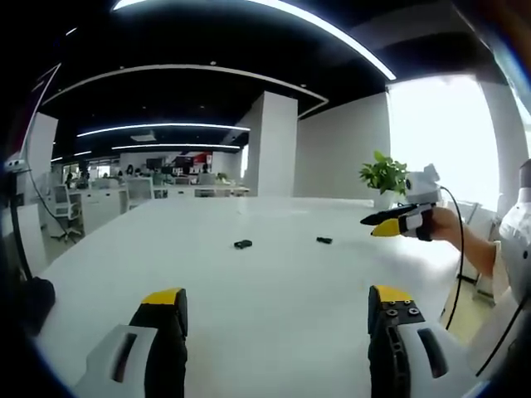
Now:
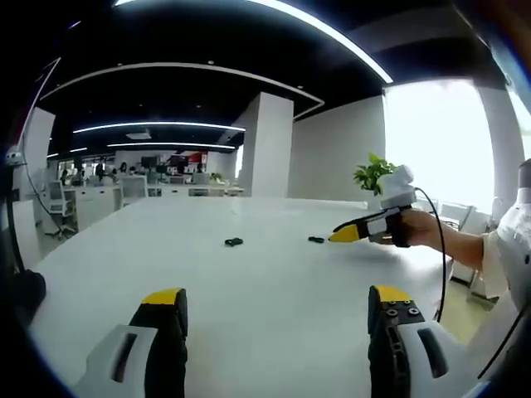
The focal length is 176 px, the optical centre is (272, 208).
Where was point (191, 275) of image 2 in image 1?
[195, 276]
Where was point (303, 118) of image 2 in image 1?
[307, 116]
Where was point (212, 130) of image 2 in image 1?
[217, 130]
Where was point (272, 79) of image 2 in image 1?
[275, 78]
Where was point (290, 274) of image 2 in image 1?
[298, 276]
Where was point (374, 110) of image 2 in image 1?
[378, 108]
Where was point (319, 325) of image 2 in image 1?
[327, 327]
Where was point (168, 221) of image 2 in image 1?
[173, 223]
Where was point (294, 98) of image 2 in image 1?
[298, 96]
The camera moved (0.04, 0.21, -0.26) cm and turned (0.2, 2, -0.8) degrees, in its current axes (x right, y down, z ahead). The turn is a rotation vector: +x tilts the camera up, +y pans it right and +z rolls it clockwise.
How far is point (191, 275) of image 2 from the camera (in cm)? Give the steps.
Match in image 1: (195, 276)
Lens distortion: too large to triangulate
Depth by eye ≈ 17.9 cm
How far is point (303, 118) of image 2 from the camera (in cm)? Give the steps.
Match in image 1: (307, 116)
Lens distortion: too large to triangulate
Depth by eye ≈ 369.4 cm
